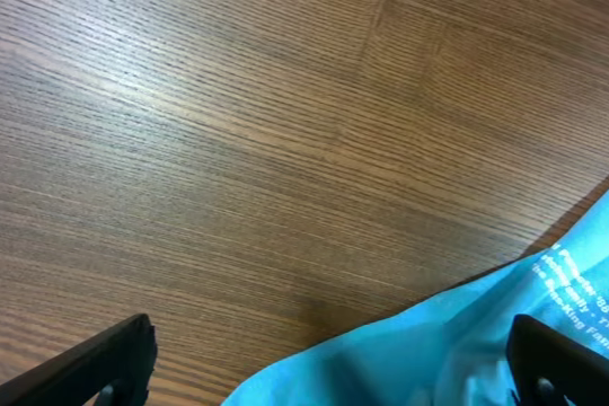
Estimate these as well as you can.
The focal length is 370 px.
1. How much reach is still needed along the approach axis to get level with the blue fabric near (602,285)?
[A] 71 millimeters
[B] 104 millimeters
B
2. Would you need to slide right to line up with the blue fabric?
[A] No
[B] Yes
B
